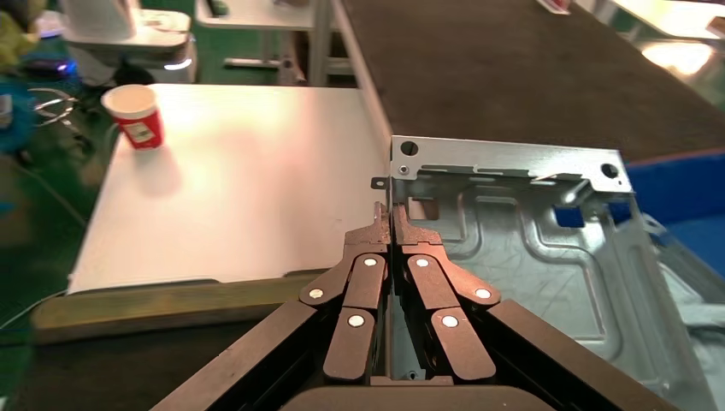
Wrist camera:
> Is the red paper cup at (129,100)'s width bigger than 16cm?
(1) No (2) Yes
(1) No
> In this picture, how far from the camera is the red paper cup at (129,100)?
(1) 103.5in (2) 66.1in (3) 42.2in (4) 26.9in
(4) 26.9in
